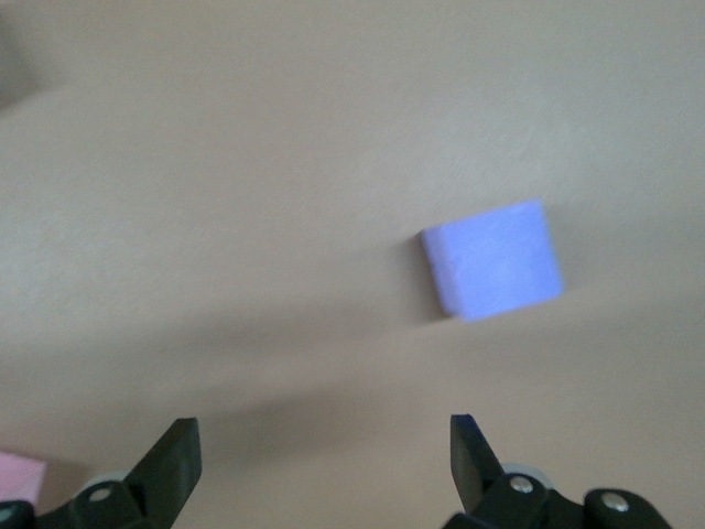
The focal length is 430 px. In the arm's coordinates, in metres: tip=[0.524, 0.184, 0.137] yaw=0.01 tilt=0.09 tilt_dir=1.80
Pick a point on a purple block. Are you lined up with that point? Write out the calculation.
Purple block: at (492, 259)
Going straight down, the gripper lands at: (342, 345)
Offset right in the image ≈ 0.088 m
Offset up in the image ≈ 0.060 m
Image right, in the arm's axes = (cos(yaw), sin(yaw)) = (cos(0.01), sin(0.01)) = (1.000, 0.010)
Image up, in the arm's axes = (-sin(yaw), cos(yaw)) = (-0.010, 1.000)
Move = offset right × image right + offset up × image up = 0.088 × (1.000, 0.010) + 0.060 × (-0.010, 1.000) = (0.087, 0.061) m
Goal = tip + move = (0.524, 0.184) + (0.087, 0.061) = (0.611, 0.245) m
Distance to move = √(0.087² + 0.061²) = 0.106 m
Lined up (within 0.02 m)? 0.106 ≥ 0.02, so no
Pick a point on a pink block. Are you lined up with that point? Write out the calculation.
Pink block: at (20, 473)
Going straight down, the gripper lands at: (342, 345)
Offset right in the image ≈ -0.233 m
Offset up in the image ≈ -0.090 m
Image right, in the arm's axes = (cos(yaw), sin(yaw)) = (cos(0.01), sin(0.01)) = (1.000, 0.010)
Image up, in the arm's axes = (-sin(yaw), cos(yaw)) = (-0.010, 1.000)
Move = offset right × image right + offset up × image up = -0.233 × (1.000, 0.010) + (-0.090) × (-0.010, 1.000) = (-0.232, -0.092) m
Goal = tip + move = (0.524, 0.184) + (-0.232, -0.092) = (0.292, 0.092) m
Distance to move = √((-0.232)² + (-0.092)²) = 0.250 m
Lined up (within 0.02 m)? 0.250 ≥ 0.02, so no
